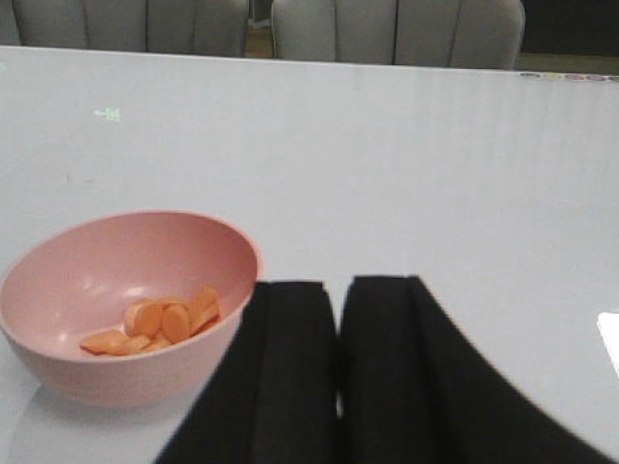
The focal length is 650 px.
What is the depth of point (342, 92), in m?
0.796
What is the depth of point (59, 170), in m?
0.588
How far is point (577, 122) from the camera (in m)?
0.724
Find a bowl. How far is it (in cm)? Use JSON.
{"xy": [69, 290], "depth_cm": 38.7}
